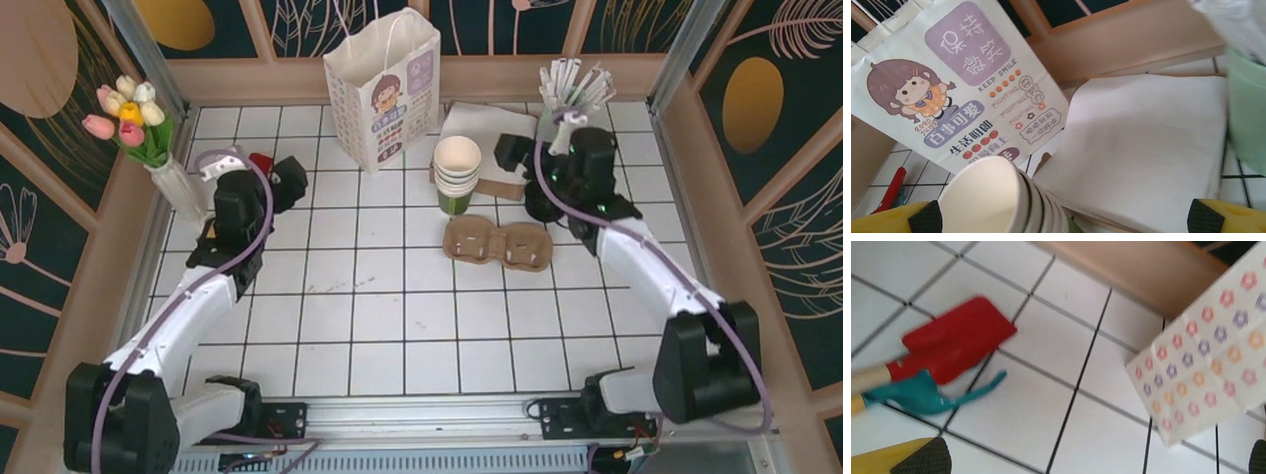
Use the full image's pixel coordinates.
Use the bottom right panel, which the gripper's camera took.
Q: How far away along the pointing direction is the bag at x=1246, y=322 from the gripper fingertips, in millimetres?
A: 179
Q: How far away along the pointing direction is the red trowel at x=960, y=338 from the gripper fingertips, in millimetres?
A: 193
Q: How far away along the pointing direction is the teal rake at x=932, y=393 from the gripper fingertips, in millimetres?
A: 152
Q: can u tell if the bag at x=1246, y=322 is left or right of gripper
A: right
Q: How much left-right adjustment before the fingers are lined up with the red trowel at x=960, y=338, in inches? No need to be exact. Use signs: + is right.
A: -5
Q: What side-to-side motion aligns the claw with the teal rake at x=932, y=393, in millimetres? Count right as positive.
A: -146
